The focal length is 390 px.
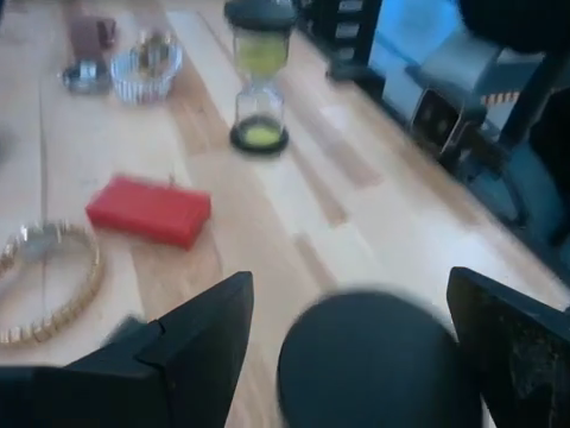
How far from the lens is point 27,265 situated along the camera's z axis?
8.57 inches

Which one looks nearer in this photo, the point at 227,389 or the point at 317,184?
the point at 227,389

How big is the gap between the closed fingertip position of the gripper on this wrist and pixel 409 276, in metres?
0.128

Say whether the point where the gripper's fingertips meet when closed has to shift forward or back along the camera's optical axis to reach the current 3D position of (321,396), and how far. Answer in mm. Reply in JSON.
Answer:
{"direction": "back", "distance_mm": 25}

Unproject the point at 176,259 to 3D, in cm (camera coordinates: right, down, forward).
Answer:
(-6.1, 2.6, 22.5)

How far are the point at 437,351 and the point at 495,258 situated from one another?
17.6cm

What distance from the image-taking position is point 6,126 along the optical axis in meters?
0.304

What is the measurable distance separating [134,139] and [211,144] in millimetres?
57

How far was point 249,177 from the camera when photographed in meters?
0.279

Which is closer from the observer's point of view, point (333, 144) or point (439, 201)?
point (439, 201)

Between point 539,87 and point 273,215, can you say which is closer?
point 273,215

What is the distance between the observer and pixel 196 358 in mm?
69

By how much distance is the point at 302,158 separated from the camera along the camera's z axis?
0.978ft

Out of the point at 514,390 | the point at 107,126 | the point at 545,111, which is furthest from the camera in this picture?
the point at 545,111

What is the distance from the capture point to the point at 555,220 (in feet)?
2.043

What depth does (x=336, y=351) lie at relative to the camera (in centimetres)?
9.1

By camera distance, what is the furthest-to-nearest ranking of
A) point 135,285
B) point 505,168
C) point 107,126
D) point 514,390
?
1. point 107,126
2. point 505,168
3. point 135,285
4. point 514,390

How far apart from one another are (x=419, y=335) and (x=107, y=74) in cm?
35.7

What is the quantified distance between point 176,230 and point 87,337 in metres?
0.067

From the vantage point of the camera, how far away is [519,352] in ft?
0.234

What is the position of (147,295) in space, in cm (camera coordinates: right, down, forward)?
(-7.1, 4.3, 20.7)

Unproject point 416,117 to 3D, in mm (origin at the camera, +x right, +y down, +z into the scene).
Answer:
(108, -80, 307)

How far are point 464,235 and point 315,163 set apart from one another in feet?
0.396

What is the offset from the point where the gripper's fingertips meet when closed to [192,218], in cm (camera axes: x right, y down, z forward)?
(-7.3, -1.8, 11.9)

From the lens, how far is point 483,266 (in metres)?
0.231

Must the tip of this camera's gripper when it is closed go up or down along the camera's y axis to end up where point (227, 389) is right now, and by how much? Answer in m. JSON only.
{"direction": "down", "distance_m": 0.018}

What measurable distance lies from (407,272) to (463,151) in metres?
0.118
